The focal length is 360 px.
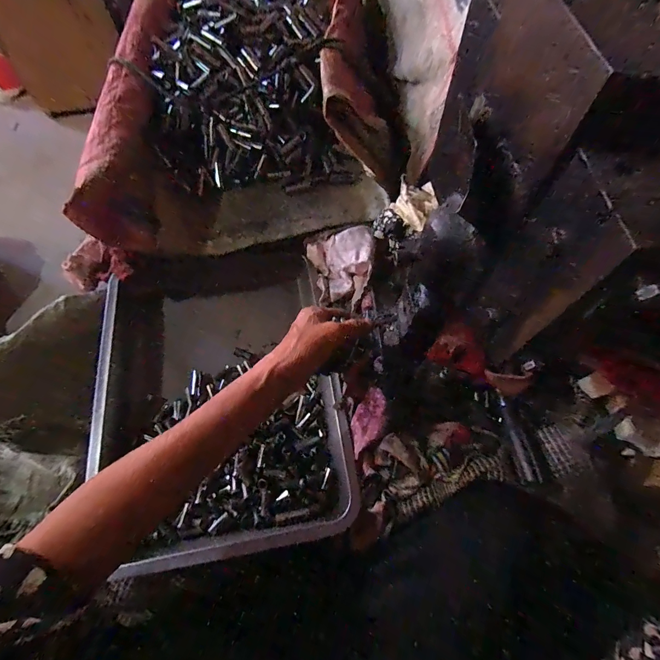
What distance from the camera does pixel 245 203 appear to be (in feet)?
1.74

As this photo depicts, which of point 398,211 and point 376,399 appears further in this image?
point 376,399

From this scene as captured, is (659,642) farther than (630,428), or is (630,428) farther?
(630,428)

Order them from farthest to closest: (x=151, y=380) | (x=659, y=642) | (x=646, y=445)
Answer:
1. (x=151, y=380)
2. (x=646, y=445)
3. (x=659, y=642)

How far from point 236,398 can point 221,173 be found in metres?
0.39

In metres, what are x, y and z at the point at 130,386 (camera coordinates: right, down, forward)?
(-0.246, 0.069, 0.441)

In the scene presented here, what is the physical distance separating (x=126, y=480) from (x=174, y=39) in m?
0.59

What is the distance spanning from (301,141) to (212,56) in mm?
170

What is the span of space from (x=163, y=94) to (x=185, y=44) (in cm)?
7.8

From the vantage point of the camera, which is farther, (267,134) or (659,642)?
(267,134)

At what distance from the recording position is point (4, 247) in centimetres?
103.7

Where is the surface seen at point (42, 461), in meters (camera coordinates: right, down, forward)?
(-0.324, 0.148, 0.403)

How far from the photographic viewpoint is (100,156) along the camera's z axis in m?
0.44

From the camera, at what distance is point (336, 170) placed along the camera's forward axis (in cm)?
53.3

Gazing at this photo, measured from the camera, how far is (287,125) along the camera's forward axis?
528mm

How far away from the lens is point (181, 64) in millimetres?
509

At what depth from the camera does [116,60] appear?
0.51 metres

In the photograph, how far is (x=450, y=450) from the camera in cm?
40.1

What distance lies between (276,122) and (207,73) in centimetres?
11.7

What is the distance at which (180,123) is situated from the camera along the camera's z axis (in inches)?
20.32

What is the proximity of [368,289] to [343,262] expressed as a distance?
51mm

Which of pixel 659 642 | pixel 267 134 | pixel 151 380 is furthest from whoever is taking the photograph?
pixel 267 134

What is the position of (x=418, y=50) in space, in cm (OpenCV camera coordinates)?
(11.1, -35.0, 44.7)
